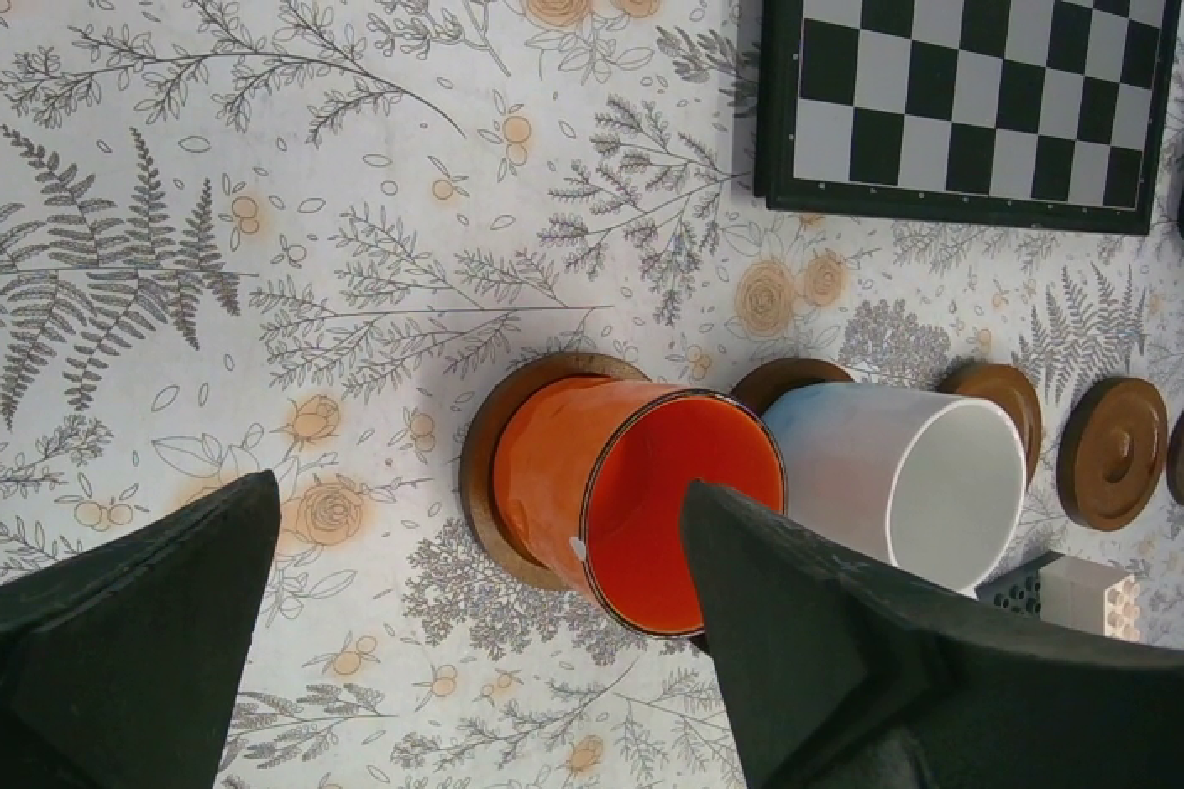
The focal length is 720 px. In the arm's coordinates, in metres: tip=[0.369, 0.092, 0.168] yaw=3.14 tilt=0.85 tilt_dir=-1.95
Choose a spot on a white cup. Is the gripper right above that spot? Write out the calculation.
White cup: pixel (877, 452)
Where the gripper would land: (337, 422)
Offset right in the image ≈ 0.202 m
Offset up in the image ≈ -0.013 m
Image right, in the arm's axes = (cos(yaw), sin(yaw)) = (cos(3.14), sin(3.14)) = (-1.000, 0.002)
Image up, in the arm's axes = (-sin(yaw), cos(yaw)) = (-0.002, -1.000)
Move = offset right × image right + offset up × image up = 0.202 × (-1.000, 0.002) + (-0.013) × (-0.002, -1.000) = (-0.202, 0.013) m
Goal = tip + move = (0.369, 0.092) + (-0.202, 0.013) = (0.167, 0.105) m
Distance to move = √((-0.202)² + 0.013²) = 0.202 m
Lined up (within 0.02 m)? 0.202 ≥ 0.02, so no
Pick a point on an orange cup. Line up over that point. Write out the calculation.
Orange cup: pixel (610, 444)
Where the gripper would land: (337, 422)
Offset right in the image ≈ 0.070 m
Offset up in the image ≈ -0.001 m
Image right, in the arm's axes = (cos(yaw), sin(yaw)) = (cos(3.14), sin(3.14)) = (-1.000, 0.002)
Image up, in the arm's axes = (-sin(yaw), cos(yaw)) = (-0.002, -1.000)
Move = offset right × image right + offset up × image up = 0.070 × (-1.000, 0.002) + (-0.001) × (-0.002, -1.000) = (-0.070, 0.001) m
Goal = tip + move = (0.369, 0.092) + (-0.070, 0.001) = (0.299, 0.093) m
Distance to move = √((-0.070)² + 0.001²) = 0.070 m
Already lined up (within 0.02 m)? 0.070 ≥ 0.02, so no
